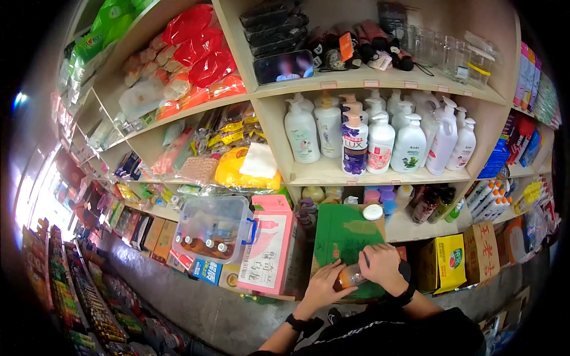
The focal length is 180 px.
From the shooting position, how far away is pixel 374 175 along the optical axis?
0.62 metres

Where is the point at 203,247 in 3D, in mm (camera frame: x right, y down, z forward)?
(-362, 311, 714)

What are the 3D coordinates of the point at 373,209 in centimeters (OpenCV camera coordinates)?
(27.6, 9.9, 51.8)

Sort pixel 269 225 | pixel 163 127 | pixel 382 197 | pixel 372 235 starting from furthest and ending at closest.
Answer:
1. pixel 163 127
2. pixel 382 197
3. pixel 269 225
4. pixel 372 235

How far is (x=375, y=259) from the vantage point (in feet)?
1.22

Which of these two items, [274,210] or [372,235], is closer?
[372,235]

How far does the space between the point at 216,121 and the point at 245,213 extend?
1.524 ft

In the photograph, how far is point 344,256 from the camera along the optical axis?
0.49m

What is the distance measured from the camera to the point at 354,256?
0.48m

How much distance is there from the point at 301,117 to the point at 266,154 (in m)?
0.22

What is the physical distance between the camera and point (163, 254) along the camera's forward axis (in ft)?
3.60

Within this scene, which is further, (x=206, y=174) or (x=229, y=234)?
(x=229, y=234)

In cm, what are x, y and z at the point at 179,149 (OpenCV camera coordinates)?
(-58.0, -15.2, 87.7)

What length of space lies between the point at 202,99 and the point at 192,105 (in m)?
0.05

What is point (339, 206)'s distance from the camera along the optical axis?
0.58m

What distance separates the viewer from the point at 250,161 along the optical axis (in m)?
0.72

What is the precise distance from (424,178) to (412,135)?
22.0cm

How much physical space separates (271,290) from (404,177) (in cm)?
61.6

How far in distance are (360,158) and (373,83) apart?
0.29 metres

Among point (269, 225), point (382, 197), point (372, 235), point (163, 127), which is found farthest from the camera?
point (163, 127)

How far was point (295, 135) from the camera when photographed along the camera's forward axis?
0.63 metres

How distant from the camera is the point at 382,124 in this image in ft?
1.58

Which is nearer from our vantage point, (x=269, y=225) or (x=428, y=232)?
(x=269, y=225)
